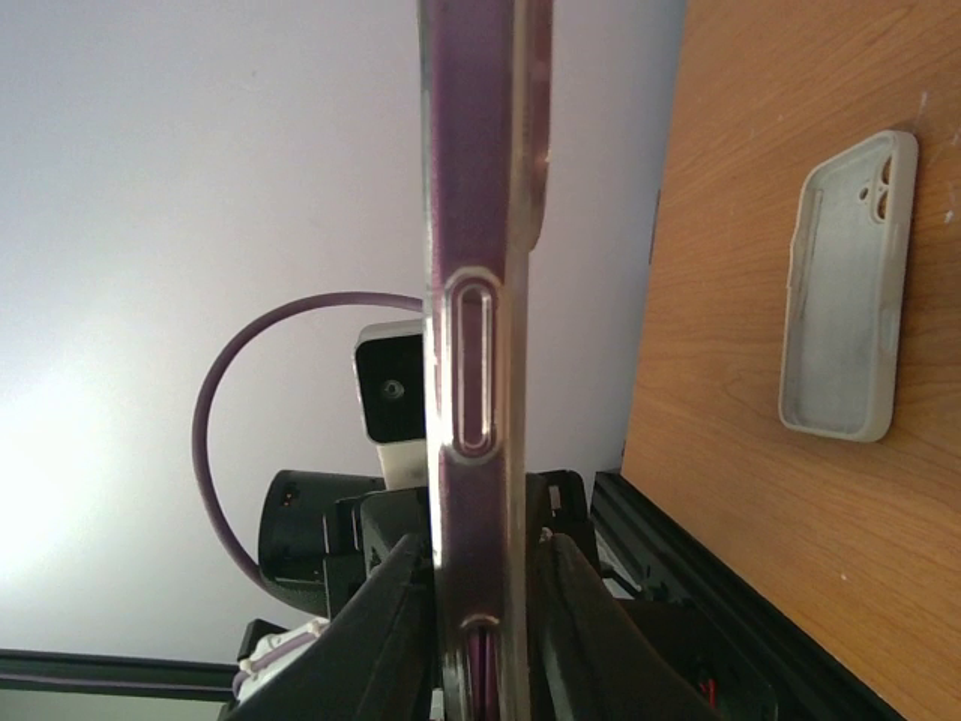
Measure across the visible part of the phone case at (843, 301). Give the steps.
Real size ≈ 15.3 cm
Edges: (831, 437), (859, 144)
Apparent size = sqrt((859 - 831)^2 + (437 - 144)^2) = 294 px
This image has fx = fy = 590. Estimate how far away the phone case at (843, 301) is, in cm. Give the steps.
Distance from the camera = focal length * real size / apparent size = 590 * 15.3 / 294 = 30.7 cm
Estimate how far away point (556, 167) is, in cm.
67.8
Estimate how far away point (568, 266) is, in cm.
68.9
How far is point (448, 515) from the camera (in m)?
0.067
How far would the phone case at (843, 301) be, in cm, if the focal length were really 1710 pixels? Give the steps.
Distance from the camera = focal length * real size / apparent size = 1710 * 15.3 / 294 = 89.0 cm
